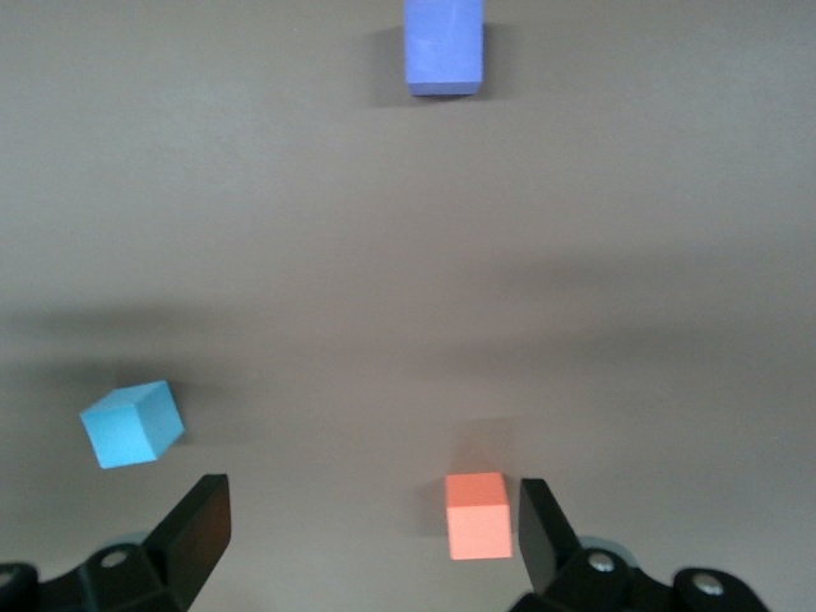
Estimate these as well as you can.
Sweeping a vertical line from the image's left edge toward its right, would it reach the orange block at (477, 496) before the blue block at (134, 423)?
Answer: No.
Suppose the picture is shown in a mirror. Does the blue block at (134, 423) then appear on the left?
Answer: No.
